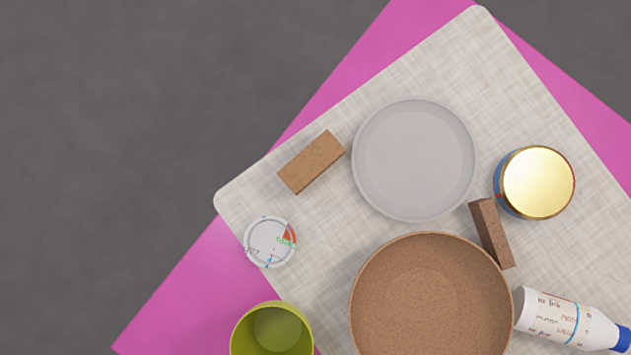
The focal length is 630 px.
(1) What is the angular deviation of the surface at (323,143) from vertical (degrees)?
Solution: 90°
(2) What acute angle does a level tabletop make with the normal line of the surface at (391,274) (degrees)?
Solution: 61°
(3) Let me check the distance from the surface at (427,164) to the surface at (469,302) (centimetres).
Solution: 16 centimetres
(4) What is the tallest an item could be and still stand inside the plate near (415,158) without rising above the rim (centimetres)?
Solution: 1 centimetre
